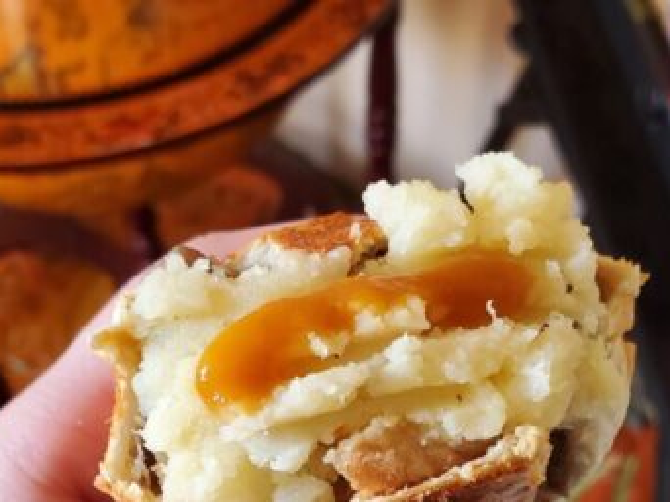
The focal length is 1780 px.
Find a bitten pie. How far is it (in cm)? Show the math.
Pixel: (369, 385)
Endpoints: (106, 491), (643, 275)
Apparent span = √((643 − 106)² + (491 − 275)²) = 579 px
Physical span ≈ 8.5 cm
Depth = focal length × physical span / apparent span = 1780 × 8.5 / 579 = 26.1 cm
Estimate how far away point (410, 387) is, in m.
0.26
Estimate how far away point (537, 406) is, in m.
0.26
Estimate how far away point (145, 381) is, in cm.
26.8
